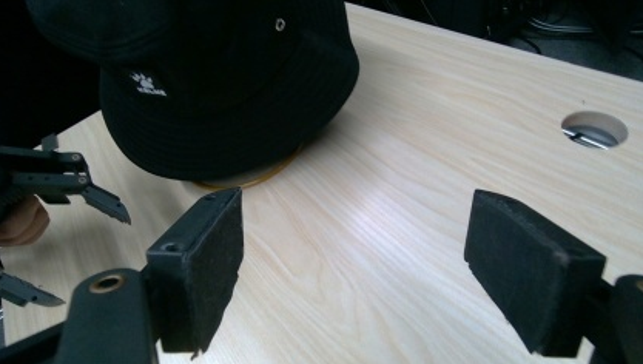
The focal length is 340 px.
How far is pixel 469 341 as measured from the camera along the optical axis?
221mm

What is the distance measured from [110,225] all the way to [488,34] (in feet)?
4.981

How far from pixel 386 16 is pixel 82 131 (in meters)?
0.491

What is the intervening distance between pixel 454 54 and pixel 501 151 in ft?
0.534

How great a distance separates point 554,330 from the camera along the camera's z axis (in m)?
0.068

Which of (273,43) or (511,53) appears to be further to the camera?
(511,53)

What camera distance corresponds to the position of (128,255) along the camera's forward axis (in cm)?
33.5

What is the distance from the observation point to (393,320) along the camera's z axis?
0.789ft

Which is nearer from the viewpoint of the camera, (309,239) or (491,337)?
(491,337)

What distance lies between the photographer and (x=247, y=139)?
0.299 m

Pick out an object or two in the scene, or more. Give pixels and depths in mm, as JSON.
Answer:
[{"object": "hat", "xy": [218, 74], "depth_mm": 246}]

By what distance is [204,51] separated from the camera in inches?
9.06

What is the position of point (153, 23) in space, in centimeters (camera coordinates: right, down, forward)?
(-10.1, -9.6, 20.1)

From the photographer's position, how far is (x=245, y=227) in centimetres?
32.3

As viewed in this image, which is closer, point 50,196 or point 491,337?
point 491,337

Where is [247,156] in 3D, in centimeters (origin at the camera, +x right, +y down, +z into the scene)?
(-6.9, -2.4, 31.4)

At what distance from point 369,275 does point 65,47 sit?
0.270 metres

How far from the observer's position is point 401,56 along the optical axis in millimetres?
431
